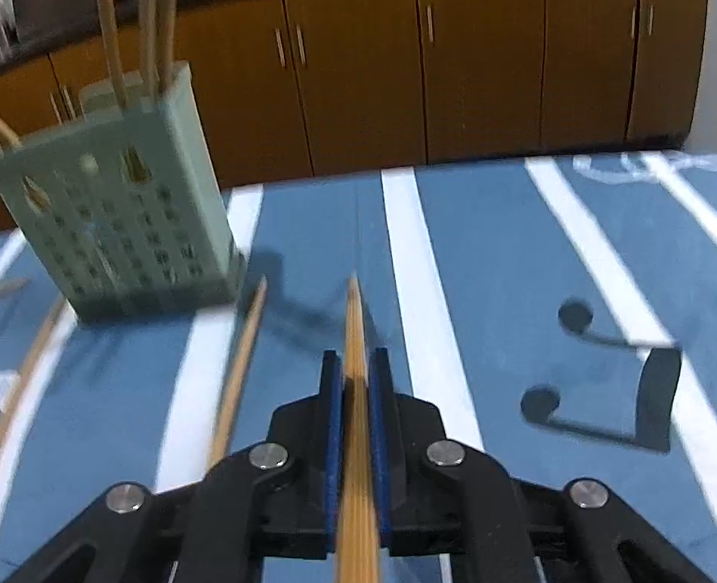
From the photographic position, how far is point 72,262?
256 mm

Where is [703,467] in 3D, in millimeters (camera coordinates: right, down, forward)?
(168, 91, 170)

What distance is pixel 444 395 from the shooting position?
229mm

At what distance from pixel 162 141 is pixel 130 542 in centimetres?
20.0

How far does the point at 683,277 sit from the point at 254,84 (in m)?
1.26

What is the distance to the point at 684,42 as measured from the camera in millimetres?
1210

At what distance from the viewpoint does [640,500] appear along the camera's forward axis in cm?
16.8

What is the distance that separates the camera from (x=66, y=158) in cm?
20.3

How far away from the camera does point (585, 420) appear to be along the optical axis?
20.5cm

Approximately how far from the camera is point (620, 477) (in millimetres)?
179

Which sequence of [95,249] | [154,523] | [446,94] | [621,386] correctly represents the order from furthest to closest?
1. [446,94]
2. [95,249]
3. [621,386]
4. [154,523]

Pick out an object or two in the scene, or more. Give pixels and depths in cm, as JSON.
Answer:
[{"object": "green holder", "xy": [115, 227], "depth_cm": 24.2}, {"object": "dark music note", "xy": [658, 398], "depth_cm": 20.4}]

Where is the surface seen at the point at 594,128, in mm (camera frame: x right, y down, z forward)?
(856, -568, 1443)

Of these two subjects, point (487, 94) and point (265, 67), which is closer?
point (265, 67)

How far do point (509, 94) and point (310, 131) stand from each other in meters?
0.65

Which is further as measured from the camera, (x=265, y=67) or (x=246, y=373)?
(x=265, y=67)

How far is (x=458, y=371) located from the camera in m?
0.24

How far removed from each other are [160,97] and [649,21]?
65.90 inches
